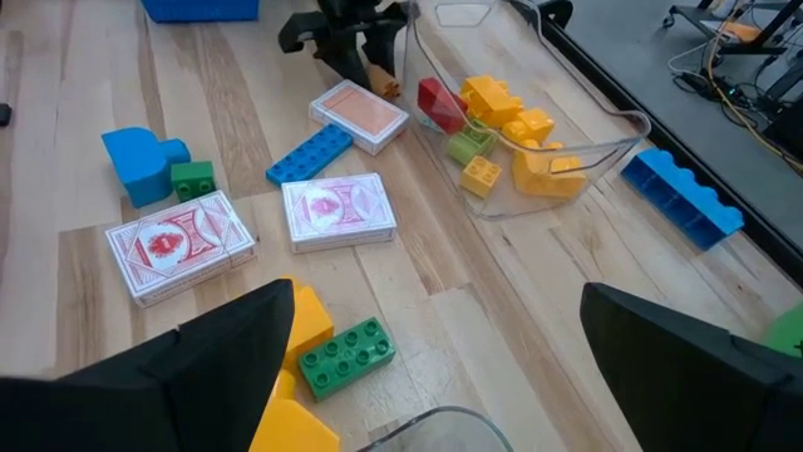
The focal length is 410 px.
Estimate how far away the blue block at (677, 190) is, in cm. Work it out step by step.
Real size ≈ 12.4 cm
Edges: (638, 154), (726, 235)
Size in the image = √((726 − 638)² + (235 − 154)²) = 120 px
Depth = focal length × real size ÷ size in the image = 410 × 12.4 ÷ 120 = 42.4 cm
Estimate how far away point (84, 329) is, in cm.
28.4
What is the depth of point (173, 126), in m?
0.41
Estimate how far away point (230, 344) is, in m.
0.07
